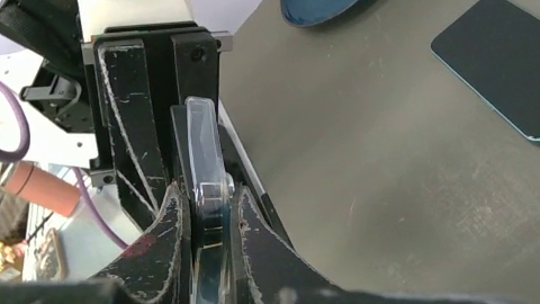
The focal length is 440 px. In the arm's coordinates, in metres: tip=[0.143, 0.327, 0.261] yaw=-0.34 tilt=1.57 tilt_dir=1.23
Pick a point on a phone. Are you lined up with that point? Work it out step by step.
Phone: pixel (524, 66)
Where the gripper would land if lowered vertically: (217, 195)
Gap right in the picture ≈ 0.099 m
Gap up in the picture ≈ 0.176 m
Picture right, in the arm's axes = (cos(yaw), sin(yaw)) = (cos(-0.34), sin(-0.34)) = (0.943, -0.333)
Picture up, in the arm's axes = (-sin(yaw), cos(yaw)) = (0.333, 0.943)
Move = gap right × picture right + gap up × picture up = 0.099 × (0.943, -0.333) + 0.176 × (0.333, 0.943) = (0.152, 0.133) m
Target = tip + move = (0.143, 0.327) + (0.152, 0.133) = (0.295, 0.460) m
Distance to move = √(0.152² + 0.133²) = 0.202 m
Lined up (within 0.02 m)? 0.202 ≥ 0.02, so no
